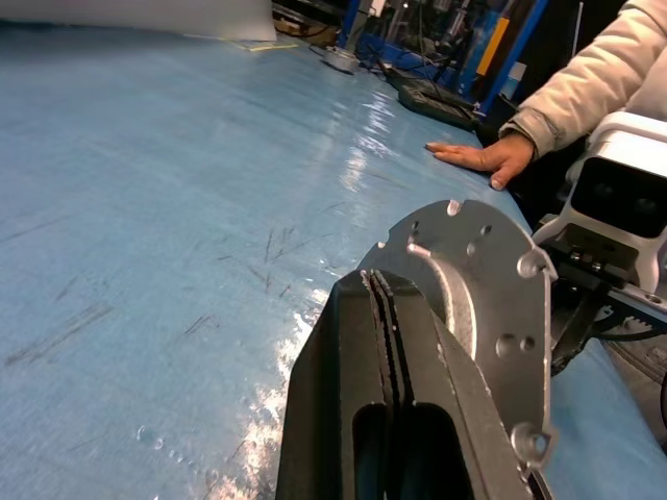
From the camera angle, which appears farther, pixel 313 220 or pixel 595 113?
pixel 595 113

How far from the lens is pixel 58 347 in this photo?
6.55 inches

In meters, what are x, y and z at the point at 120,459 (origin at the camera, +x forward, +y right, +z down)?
(0.140, -0.074, 0.071)

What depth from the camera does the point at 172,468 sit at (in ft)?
0.472

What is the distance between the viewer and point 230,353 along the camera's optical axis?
195 mm

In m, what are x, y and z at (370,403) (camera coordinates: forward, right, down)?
(0.060, 0.005, 0.022)

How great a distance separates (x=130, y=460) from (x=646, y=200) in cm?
23.4

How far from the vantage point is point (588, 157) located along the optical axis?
18.6 cm

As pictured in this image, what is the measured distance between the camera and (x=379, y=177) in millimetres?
477

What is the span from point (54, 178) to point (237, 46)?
70.4 centimetres

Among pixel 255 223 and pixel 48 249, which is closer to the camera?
pixel 48 249

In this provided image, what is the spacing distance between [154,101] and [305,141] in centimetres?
17.1

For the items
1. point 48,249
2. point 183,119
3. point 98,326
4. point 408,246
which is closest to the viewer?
point 408,246

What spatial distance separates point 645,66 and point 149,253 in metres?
0.697

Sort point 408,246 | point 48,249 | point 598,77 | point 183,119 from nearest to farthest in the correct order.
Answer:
point 408,246, point 48,249, point 183,119, point 598,77

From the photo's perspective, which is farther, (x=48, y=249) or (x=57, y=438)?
(x=48, y=249)

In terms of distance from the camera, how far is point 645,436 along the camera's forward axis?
0.262 metres

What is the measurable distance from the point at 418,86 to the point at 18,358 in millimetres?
984

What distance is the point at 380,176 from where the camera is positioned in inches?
18.98

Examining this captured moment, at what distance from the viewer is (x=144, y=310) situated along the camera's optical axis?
0.197 metres

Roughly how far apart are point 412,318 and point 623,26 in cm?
73.5

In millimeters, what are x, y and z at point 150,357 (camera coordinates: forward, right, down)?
(177, -80, 46)

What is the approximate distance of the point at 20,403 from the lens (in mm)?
144
